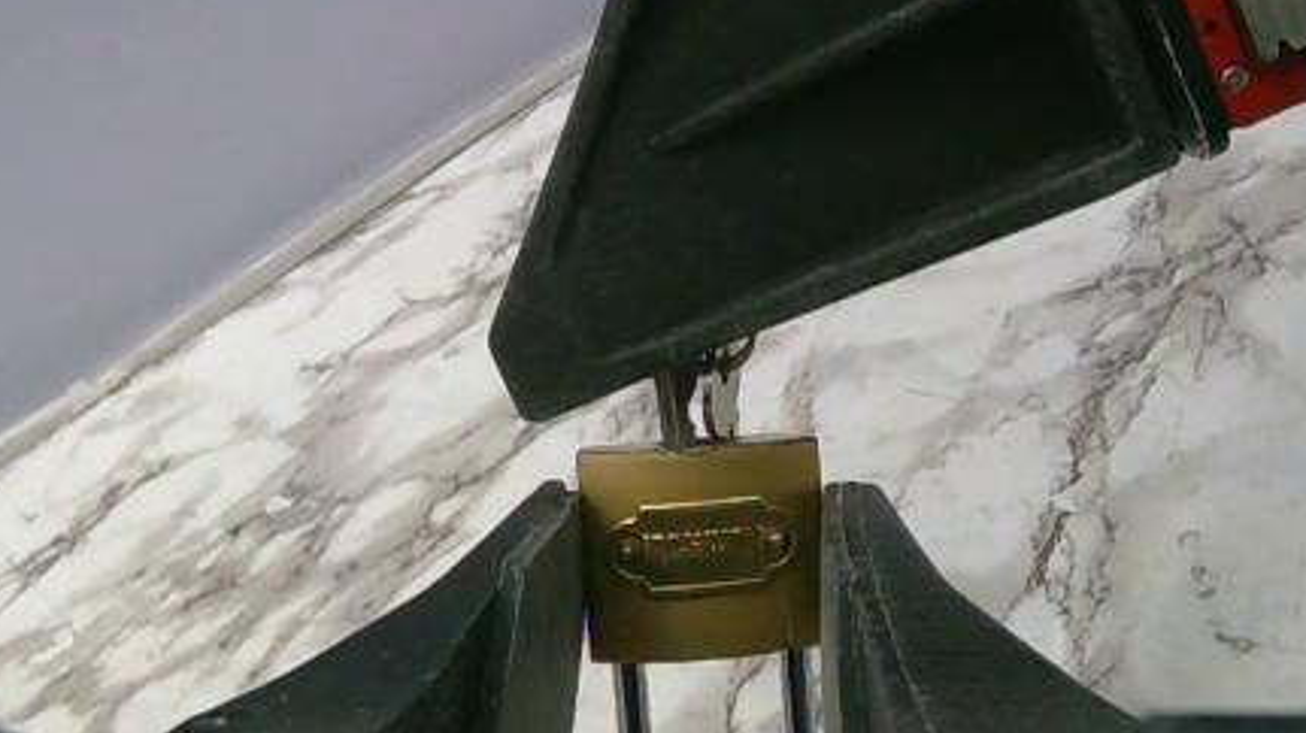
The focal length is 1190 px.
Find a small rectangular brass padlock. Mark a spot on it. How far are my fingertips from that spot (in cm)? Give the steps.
Where the fingertips would meet: pixel (704, 512), depth ≈ 14.9 cm
Small rectangular brass padlock: pixel (701, 537), depth ≈ 14.2 cm
Forward = object depth − fingertip depth = 14.2 − 14.9 = -0.7 cm
Right of the fingertips ≈ 0.0 cm
Down from the fingertips ≈ 0.2 cm
Total distance = √(forward² + right² + down²) = √((-0.7)² + 0.0² + 0.2²) = 0.7 cm
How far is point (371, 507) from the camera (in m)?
0.424
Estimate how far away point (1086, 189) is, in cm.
11.8
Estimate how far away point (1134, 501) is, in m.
0.346
